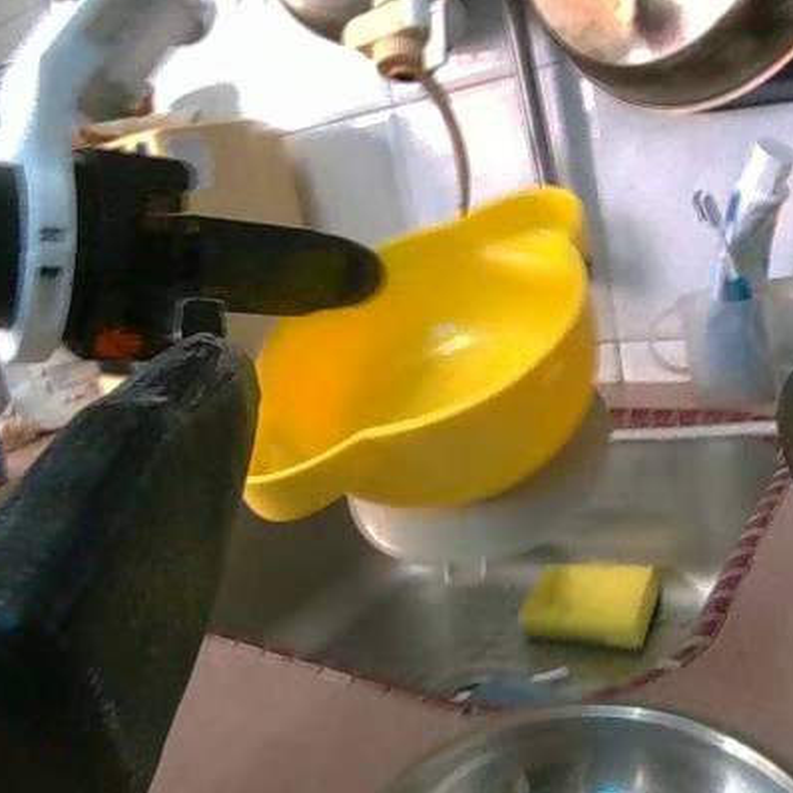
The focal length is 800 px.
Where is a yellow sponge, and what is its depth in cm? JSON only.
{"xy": [580, 602], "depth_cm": 58.9}
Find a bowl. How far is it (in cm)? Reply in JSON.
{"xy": [505, 327], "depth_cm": 27.1}
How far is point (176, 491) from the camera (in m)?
0.073
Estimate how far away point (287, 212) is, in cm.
77.1
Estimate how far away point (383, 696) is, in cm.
32.1
